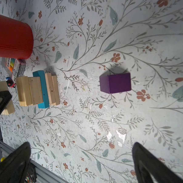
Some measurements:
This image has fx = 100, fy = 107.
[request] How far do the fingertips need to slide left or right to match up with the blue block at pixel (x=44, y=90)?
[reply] Roughly 3.6 inches left.
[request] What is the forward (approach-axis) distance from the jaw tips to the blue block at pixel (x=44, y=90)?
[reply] 6.6 inches forward.
